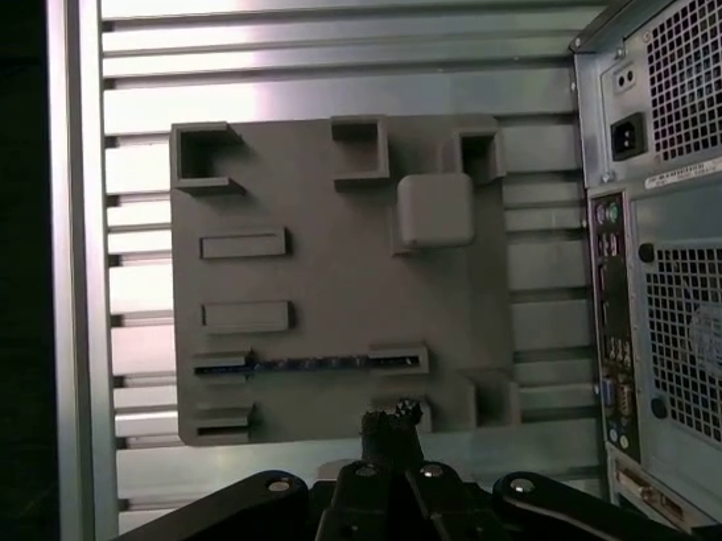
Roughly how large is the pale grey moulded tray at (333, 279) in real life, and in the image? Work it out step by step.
Real size ≈ 21.8 cm
Edges: (172, 285), (507, 269)
Apparent size = sqrt((507 - 172)^2 + (285 - 269)^2) = 335 px
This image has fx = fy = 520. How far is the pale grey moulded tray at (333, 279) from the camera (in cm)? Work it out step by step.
Distance from the camera = focal length * real size / apparent size = 520 * 21.8 / 335 = 33.8 cm
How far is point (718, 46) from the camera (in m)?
0.233
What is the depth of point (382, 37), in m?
0.356
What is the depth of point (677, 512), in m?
0.263
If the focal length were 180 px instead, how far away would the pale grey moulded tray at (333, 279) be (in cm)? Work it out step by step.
Distance from the camera = focal length * real size / apparent size = 180 * 21.8 / 335 = 11.7 cm
